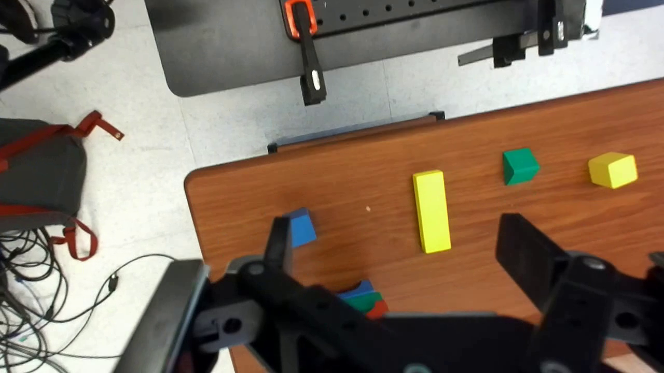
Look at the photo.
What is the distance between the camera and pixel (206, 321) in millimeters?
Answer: In camera coordinates, pixel (206, 321) has a depth of 108 millimeters.
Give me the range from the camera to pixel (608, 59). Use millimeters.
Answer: From the lens, pixel (608, 59) is about 1184 millimeters away.
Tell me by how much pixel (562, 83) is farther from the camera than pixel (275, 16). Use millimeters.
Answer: The distance from the camera to pixel (562, 83) exceeds that to pixel (275, 16) by 773 millimeters.
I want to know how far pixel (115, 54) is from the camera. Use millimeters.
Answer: The depth of pixel (115, 54) is 1070 millimeters.
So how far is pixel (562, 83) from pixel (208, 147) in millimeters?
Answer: Pixel (562, 83) and pixel (208, 147) are 1116 millimeters apart.
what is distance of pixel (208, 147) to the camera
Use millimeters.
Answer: The depth of pixel (208, 147) is 1152 millimeters.
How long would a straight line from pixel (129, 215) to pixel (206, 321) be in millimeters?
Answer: A string stretched from pixel (129, 215) to pixel (206, 321) would measure 1216 millimeters.
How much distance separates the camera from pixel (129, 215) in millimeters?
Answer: Measured from the camera, pixel (129, 215) is 1172 millimeters away.
